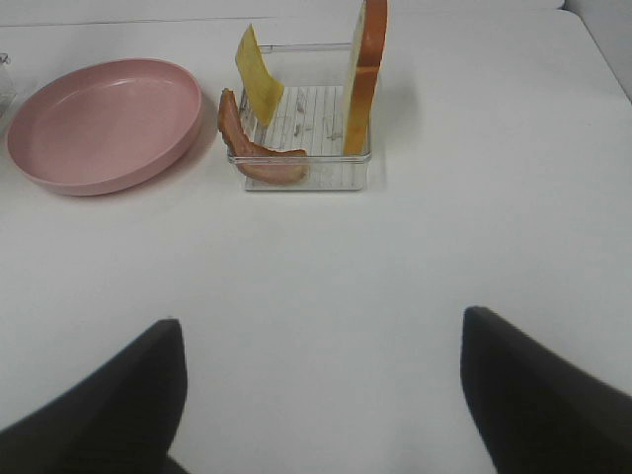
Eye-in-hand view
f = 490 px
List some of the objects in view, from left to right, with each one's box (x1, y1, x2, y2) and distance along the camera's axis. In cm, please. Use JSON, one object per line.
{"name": "clear glass object", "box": [0, 53, 16, 118], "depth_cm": 59.5}
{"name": "pink plate", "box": [8, 59, 201, 196], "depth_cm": 54.4}
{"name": "brown sausage", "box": [217, 89, 308, 185], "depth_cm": 44.3}
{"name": "clear glass object", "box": [228, 43, 371, 191], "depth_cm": 54.9}

